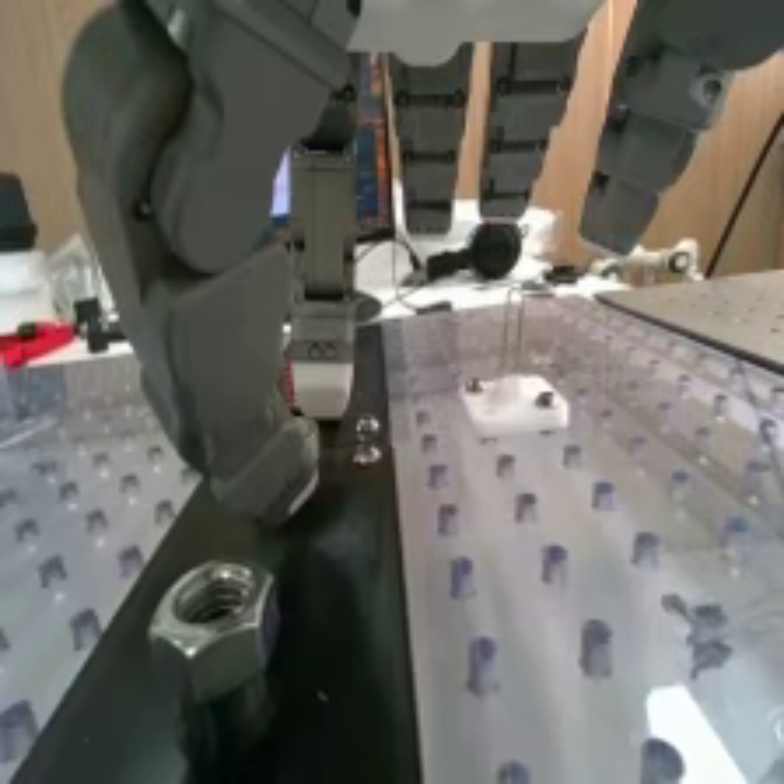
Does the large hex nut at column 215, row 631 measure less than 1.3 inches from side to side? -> Yes
